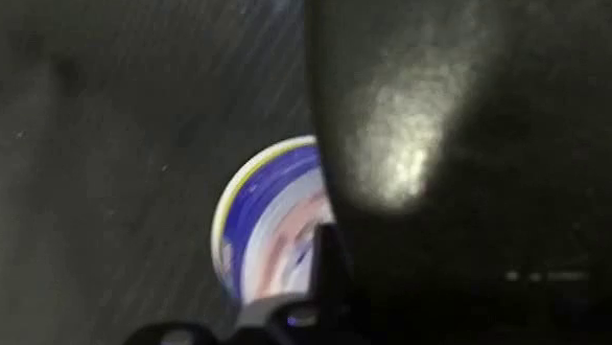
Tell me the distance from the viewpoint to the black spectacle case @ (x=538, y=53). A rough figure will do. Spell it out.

eleven centimetres

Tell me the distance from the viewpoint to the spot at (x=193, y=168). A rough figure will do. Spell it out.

forty-two centimetres

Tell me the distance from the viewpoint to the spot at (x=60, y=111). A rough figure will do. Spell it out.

thirty-nine centimetres

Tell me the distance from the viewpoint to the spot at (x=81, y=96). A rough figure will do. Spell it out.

thirty-nine centimetres

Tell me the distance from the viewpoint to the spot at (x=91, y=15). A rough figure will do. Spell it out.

thirty-nine centimetres

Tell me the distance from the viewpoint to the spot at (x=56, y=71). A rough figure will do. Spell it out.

thirty-nine centimetres

